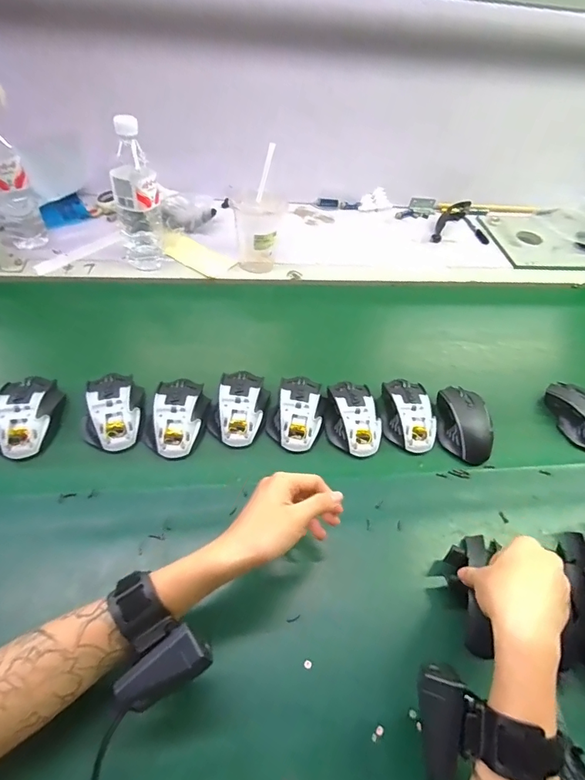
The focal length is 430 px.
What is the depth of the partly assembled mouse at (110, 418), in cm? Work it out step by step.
Edge pixels: (113, 374), (113, 453)
Physical span ≈ 10.1 cm
Span in the image = 453 - 374 = 79 px
Distance from the camera = focal length * physical span / span in the image = 430 * 10.1 / 79 = 55.0 cm
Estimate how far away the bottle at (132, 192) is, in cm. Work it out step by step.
Edge pixels: (121, 114), (152, 271)
Physical span ≈ 25.6 cm
Span in the image = sqrt((152 - 121)^2 + (271 - 114)^2) = 160 px
Distance from the camera = focal length * physical span / span in the image = 430 * 25.6 / 160 = 68.8 cm
